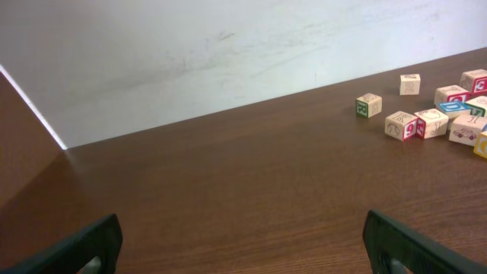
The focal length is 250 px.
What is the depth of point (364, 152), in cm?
35.6
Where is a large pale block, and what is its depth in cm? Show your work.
Pixel: (469, 125)
Opposite edges: (465, 144), (471, 115)
Size in pixels = √((471 - 465)² + (144 - 115)²) = 30 px
True size ≈ 3.9 cm
Depth = focal length · true size / size in pixels = 250 · 3.9 / 30 = 32.5 cm
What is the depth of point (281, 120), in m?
0.504
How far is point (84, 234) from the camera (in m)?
0.074
